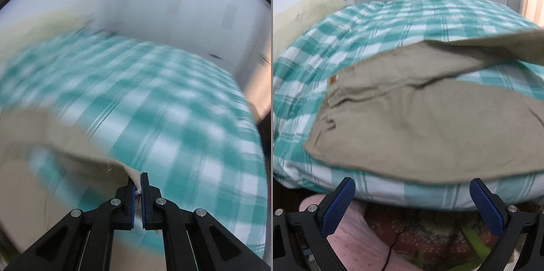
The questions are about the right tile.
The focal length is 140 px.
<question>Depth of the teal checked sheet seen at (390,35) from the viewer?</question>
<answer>49.1 centimetres.</answer>
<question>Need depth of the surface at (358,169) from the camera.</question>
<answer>24.1 centimetres.</answer>
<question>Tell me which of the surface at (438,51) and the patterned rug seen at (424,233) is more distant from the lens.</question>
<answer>The patterned rug seen at (424,233).</answer>
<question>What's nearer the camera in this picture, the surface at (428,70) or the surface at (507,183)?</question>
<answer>The surface at (507,183).</answer>
